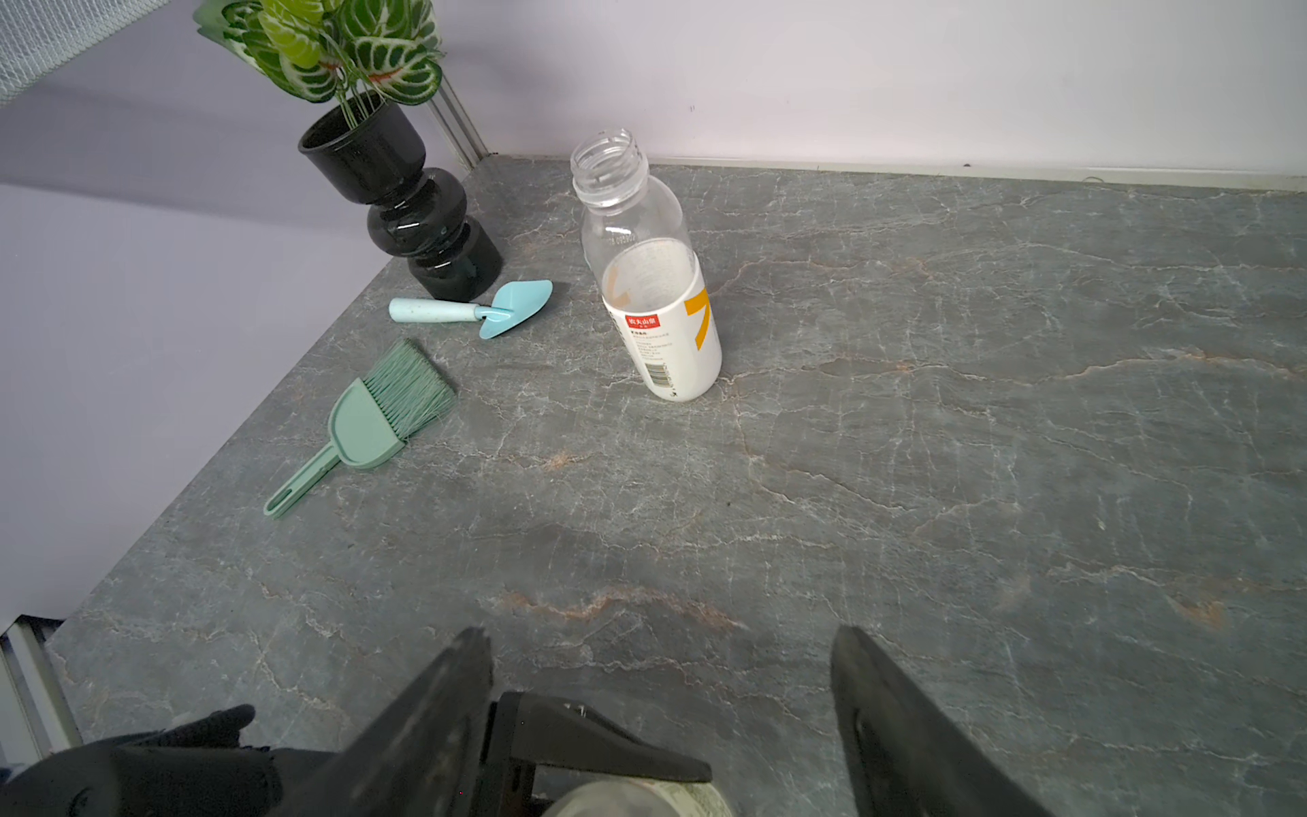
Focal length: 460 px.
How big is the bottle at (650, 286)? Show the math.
Physical span ~ 17.8 cm
Edge pixels: (600, 133), (687, 400)
Span in pixels = sqrt((687 - 600)**2 + (400 - 133)**2) = 281 px
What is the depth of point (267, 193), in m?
0.522
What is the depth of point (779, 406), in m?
0.342
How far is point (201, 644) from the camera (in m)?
0.378
